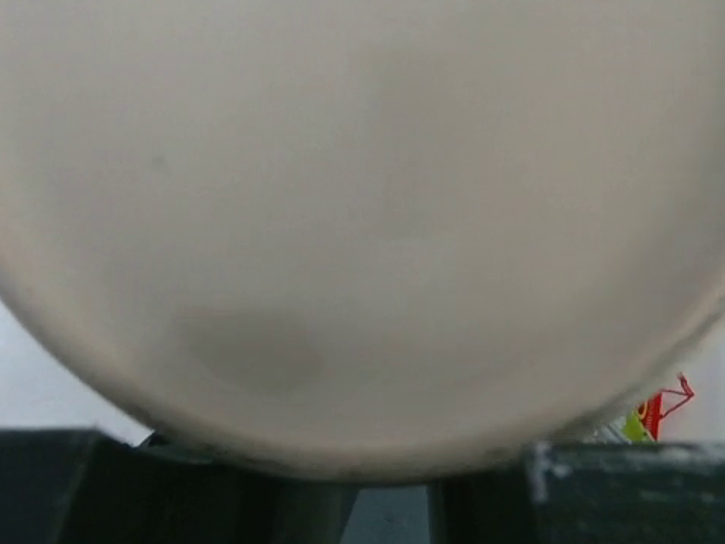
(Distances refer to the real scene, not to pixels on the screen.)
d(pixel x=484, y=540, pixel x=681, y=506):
0.4 inches
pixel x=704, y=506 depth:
1.2 inches
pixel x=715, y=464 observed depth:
1.3 inches
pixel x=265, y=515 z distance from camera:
1.8 inches
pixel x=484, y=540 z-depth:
1.2 inches
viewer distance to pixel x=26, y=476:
1.3 inches
